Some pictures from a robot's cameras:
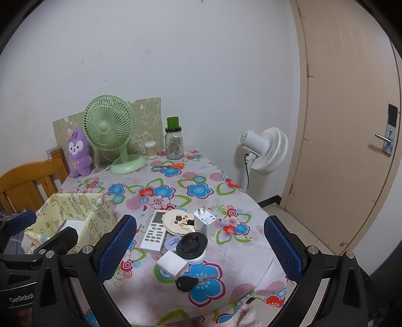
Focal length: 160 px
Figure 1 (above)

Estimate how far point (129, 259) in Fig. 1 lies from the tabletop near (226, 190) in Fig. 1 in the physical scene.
33.3 cm
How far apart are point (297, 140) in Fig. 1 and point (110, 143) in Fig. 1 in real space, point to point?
128.0 cm
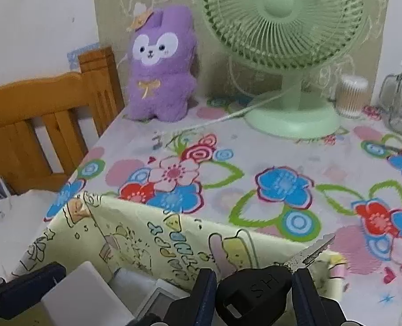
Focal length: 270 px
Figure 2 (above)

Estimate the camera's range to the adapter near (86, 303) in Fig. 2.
11.5 cm
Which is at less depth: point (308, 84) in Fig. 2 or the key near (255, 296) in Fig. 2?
the key near (255, 296) in Fig. 2
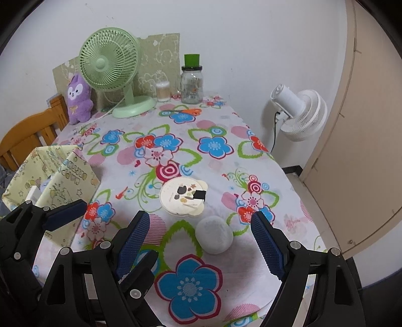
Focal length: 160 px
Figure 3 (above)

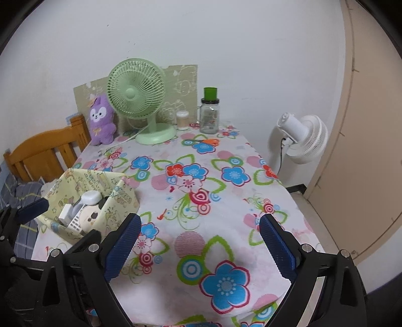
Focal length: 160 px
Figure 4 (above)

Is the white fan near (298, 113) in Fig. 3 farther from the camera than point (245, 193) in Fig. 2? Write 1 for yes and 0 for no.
1
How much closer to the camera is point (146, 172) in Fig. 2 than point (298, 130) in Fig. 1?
65.8 cm
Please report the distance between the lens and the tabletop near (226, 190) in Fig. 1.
47.1 cm
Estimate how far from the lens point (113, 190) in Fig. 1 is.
48.2 cm
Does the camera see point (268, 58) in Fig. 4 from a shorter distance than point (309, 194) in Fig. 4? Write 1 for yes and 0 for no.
1
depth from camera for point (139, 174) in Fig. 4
42.2 cm
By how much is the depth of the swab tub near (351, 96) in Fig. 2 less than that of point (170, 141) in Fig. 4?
12.5 cm
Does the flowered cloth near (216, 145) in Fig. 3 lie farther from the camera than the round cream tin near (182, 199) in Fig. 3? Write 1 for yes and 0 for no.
1
